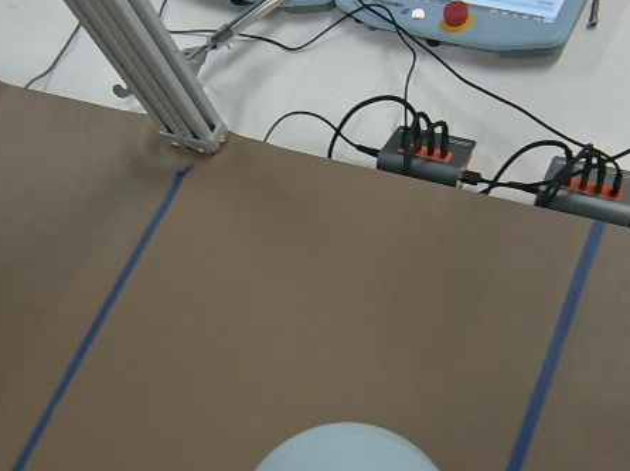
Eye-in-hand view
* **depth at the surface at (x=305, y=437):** 20.1cm
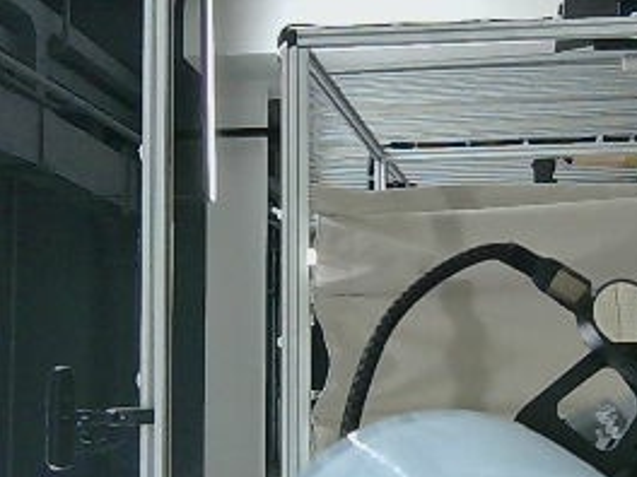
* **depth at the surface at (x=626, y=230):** 184.1cm
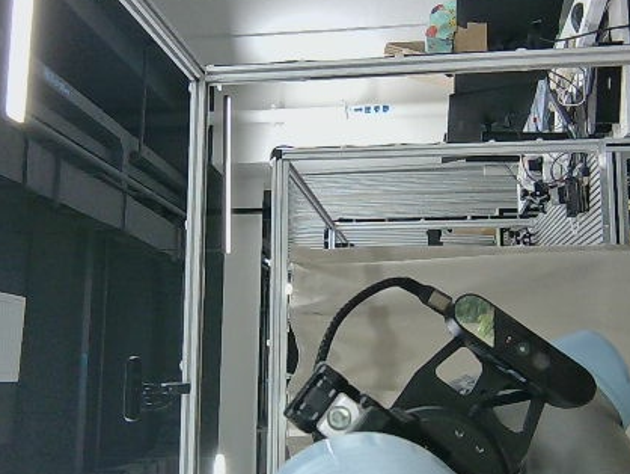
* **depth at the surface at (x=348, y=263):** 196.2cm
